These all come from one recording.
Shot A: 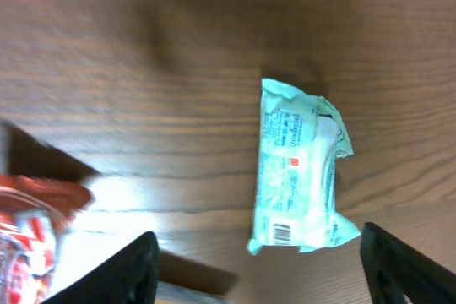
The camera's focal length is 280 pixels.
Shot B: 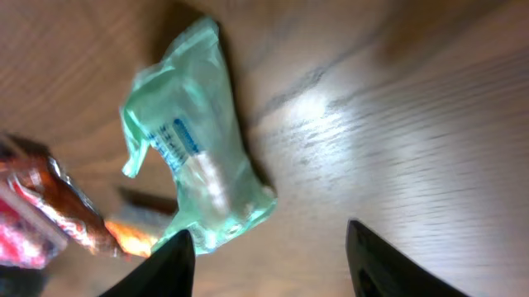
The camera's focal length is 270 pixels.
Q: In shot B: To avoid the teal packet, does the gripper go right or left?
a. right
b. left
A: a
